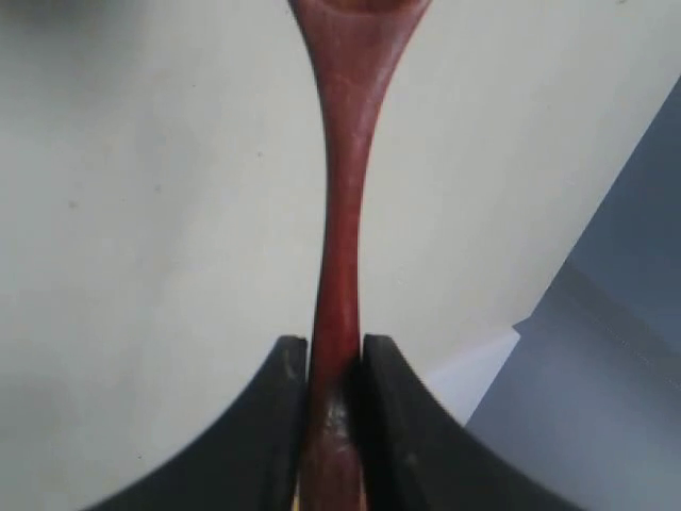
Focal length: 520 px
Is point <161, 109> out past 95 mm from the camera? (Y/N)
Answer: Y
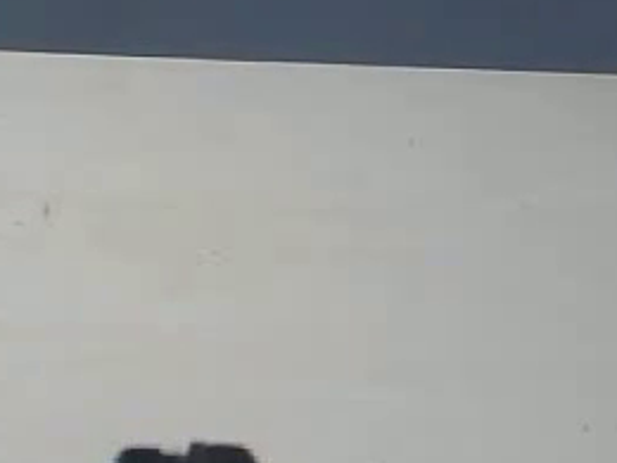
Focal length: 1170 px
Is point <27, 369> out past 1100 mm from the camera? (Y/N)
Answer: N
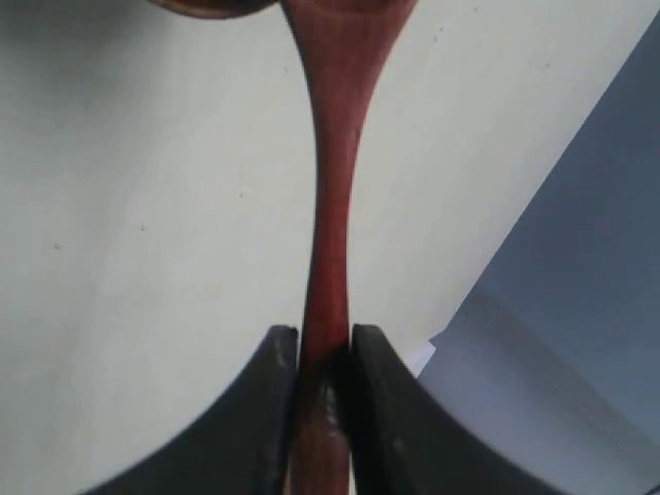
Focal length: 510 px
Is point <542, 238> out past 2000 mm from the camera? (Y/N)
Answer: N
